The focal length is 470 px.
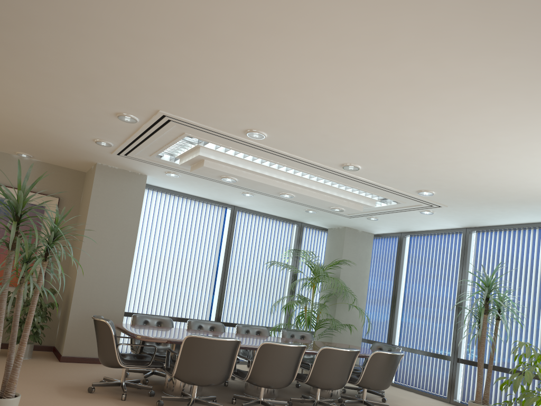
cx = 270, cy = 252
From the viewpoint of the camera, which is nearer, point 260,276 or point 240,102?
point 240,102

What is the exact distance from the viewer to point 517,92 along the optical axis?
337 centimetres

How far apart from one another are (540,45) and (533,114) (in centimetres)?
101

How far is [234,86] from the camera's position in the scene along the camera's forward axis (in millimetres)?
3912

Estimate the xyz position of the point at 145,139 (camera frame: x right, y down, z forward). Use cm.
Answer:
(-152, -137, 568)

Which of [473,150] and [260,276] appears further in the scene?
[260,276]

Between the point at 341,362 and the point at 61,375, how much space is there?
11.8 feet

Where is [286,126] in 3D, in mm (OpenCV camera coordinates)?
(155, -1255, 4643)

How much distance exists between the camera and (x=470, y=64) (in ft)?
10.2

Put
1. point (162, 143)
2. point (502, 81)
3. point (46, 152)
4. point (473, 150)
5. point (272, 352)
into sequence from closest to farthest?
point (502, 81)
point (473, 150)
point (272, 352)
point (162, 143)
point (46, 152)

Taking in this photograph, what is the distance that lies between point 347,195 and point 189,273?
3.46 metres

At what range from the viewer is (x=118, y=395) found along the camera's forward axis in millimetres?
5371

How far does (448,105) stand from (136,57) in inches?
98.2

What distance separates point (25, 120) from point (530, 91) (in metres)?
5.33

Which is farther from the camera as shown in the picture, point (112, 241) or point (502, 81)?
point (112, 241)

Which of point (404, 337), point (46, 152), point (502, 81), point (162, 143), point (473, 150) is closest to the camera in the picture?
point (502, 81)

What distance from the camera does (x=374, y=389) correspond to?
20.5ft

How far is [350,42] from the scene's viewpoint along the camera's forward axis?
304 cm

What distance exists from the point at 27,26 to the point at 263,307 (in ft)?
22.7

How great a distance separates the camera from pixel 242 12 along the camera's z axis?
288 cm

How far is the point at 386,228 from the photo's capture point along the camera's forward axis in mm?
9296

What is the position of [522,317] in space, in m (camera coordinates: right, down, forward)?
(3.92, 1.01, 7.25)

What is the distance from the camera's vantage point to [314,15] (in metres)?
2.81
